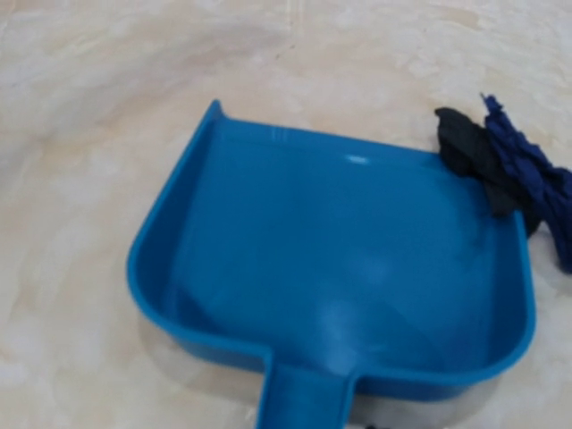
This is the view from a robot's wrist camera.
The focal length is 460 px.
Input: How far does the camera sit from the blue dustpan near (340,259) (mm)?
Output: 151mm
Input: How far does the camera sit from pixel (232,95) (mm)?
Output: 212mm
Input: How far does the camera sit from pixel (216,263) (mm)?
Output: 149mm
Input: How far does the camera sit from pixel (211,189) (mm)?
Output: 169mm
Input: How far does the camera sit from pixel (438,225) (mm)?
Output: 160mm
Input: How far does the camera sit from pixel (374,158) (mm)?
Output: 179mm
